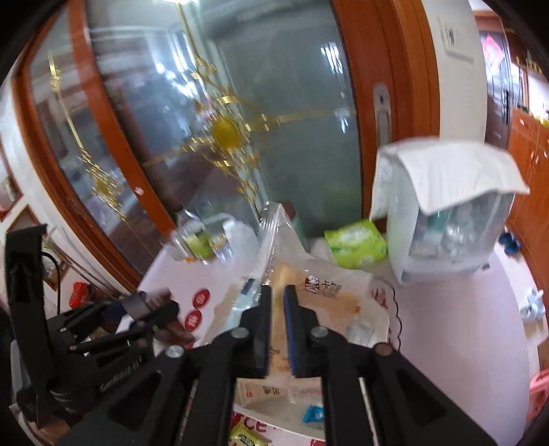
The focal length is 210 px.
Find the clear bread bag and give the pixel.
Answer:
(309, 285)

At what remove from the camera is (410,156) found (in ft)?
0.780

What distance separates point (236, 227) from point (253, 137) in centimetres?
21.8

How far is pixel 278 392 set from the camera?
0.293 metres

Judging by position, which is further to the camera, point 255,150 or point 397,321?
point 255,150

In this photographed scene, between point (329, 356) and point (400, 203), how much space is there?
0.350 m

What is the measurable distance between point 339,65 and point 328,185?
0.295 m

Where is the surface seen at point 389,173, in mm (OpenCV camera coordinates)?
(225, -123, 357)

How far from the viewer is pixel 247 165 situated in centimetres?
49.1

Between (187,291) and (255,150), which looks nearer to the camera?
(255,150)

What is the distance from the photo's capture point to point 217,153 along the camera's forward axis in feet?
1.552

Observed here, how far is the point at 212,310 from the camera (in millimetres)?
490

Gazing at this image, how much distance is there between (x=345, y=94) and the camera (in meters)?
0.337

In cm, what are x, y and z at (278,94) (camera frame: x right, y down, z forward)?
(0.7, -29.2, 36.2)

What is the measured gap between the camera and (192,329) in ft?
1.503

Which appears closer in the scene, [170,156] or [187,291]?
[170,156]

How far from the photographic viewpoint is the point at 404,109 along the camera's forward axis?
306 mm

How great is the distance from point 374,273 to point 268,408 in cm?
36.8
